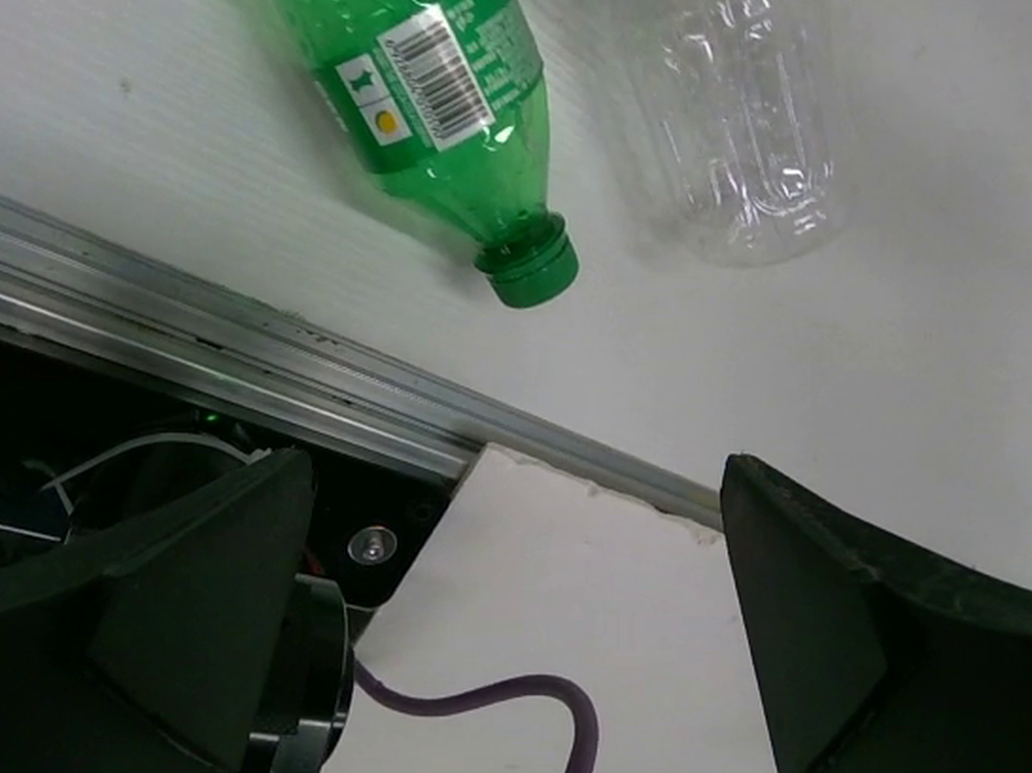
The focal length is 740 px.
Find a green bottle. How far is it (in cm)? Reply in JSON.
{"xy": [405, 17], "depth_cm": 17.6}
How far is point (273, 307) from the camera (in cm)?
25.9
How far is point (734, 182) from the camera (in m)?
0.29
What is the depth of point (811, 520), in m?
0.10
